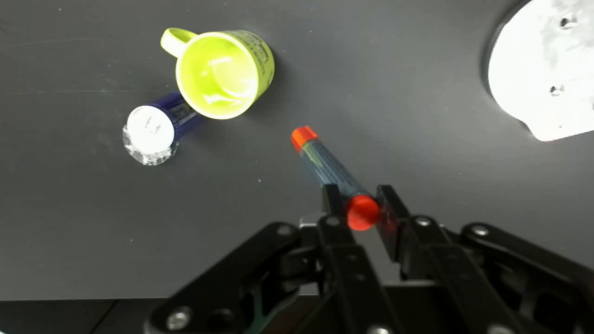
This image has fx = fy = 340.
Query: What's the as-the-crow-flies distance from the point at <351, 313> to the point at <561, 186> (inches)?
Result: Around 19.7 in, point to point.
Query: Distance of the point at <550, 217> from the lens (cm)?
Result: I'd estimate 46.8 cm.
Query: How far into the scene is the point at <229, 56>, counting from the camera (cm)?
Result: Maybe 37.8 cm.
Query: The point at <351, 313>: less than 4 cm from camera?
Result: nope
